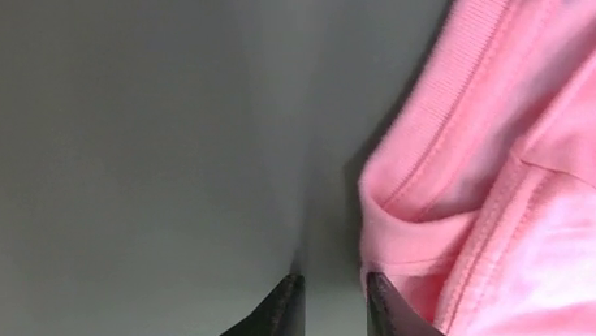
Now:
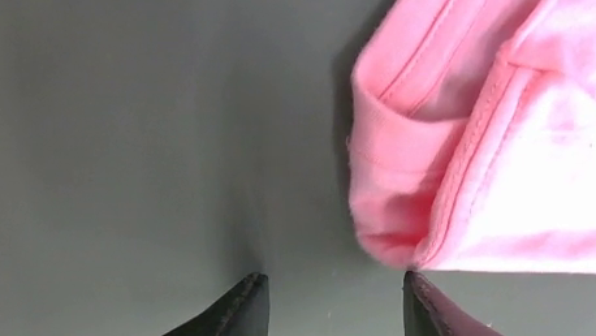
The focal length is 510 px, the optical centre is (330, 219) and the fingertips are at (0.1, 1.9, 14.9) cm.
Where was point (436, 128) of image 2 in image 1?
[445, 224]
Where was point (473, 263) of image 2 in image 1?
out of view
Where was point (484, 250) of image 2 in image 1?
[500, 329]
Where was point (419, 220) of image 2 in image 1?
[429, 304]
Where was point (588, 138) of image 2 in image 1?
out of view
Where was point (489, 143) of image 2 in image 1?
[497, 242]
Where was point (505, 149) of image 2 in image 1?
[514, 247]
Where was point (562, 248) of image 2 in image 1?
[591, 323]
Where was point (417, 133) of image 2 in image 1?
[424, 232]
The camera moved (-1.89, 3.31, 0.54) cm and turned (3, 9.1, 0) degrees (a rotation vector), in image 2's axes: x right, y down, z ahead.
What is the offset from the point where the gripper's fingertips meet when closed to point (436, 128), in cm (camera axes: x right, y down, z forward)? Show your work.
Match in image 1: (445, 224)
Lens distortion: small
Without the rotation = (445, 224) rotated by (-3, -9.1, 0) degrees = (362, 250)
Shift in y = 250 − 128 = 122 px
Pixels from centre = 250 − 219 = 31 px
Depth = (focal length × move down − pixels from centre × move ahead) ÷ shift = (510 × 3.31 − 31 × 0.54) ÷ 122 = (1688.1 − 16.74) ÷ 122 = 1671.36 ÷ 122 = 13.7 cm
Right of the camera = (x − centre x) × depth ÷ focal length = (436 − 330) × 13.7 ÷ 510 = 2.8 cm
Down from the camera = (y − centre y) × depth ÷ focal length = (128 − 219) × 13.7 ÷ 510 = -2.4 cm
Offset = (right, down, depth) − fingertips = (2.8, -2.4, 13.7) − (0.1, 1.9, 14.9) = (2.7, -4.3, -1.2) cm
Would closing now pinch that exact spot? no
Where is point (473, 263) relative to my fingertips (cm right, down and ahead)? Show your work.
Match in image 1: out of view, so can't triangulate
Depth ≈ 16.0 cm
Right of the camera = (x − centre x) × depth ÷ focal length = (473 − 330) × 16.0 ÷ 510 = 4.5 cm
Down from the camera = (y − centre y) × depth ÷ focal length = (263 − 219) × 16.0 ÷ 510 = 1.4 cm
Offset = (right, down, depth) − fingertips = (4.5, 1.4, 16.0) − (0.1, 1.9, 14.9) = (4.4, -0.5, 1.1) cm
Would closing now pinch that exact spot? maybe
